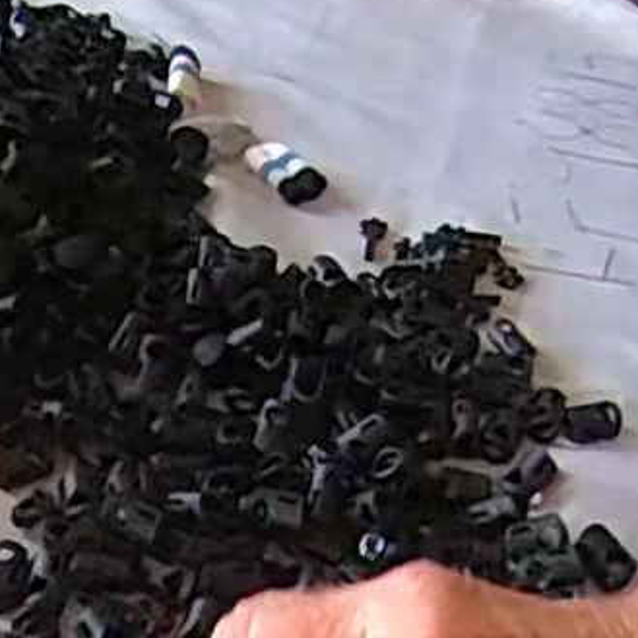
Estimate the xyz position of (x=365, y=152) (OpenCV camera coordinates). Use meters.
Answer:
(0.023, -0.081, 0.557)

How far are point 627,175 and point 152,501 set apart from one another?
11.68 inches

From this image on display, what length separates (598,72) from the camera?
0.617 metres

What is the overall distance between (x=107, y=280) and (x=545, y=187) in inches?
8.48

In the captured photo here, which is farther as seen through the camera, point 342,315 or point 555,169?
point 555,169

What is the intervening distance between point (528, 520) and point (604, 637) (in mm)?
105

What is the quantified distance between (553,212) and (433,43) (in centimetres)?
17.0

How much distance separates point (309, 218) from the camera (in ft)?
1.720

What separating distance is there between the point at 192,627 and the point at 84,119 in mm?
243

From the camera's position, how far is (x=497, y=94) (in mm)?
604

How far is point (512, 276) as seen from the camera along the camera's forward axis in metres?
0.488

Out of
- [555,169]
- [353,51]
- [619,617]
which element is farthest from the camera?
[353,51]

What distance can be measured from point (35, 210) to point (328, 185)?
144 mm

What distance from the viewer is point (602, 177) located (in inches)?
21.53

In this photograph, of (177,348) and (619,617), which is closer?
(619,617)

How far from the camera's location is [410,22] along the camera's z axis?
26.15 inches

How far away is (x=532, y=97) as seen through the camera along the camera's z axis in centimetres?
59.9

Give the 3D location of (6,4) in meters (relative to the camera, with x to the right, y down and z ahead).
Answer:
(-0.172, -0.174, 0.638)

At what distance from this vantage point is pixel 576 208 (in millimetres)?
526

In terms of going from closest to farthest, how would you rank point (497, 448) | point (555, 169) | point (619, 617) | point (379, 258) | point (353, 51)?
point (619, 617)
point (497, 448)
point (379, 258)
point (555, 169)
point (353, 51)

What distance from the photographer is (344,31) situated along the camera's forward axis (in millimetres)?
657

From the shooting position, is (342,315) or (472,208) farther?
(472,208)

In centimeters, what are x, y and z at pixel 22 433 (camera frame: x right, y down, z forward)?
(-10.3, 3.9, 41.4)
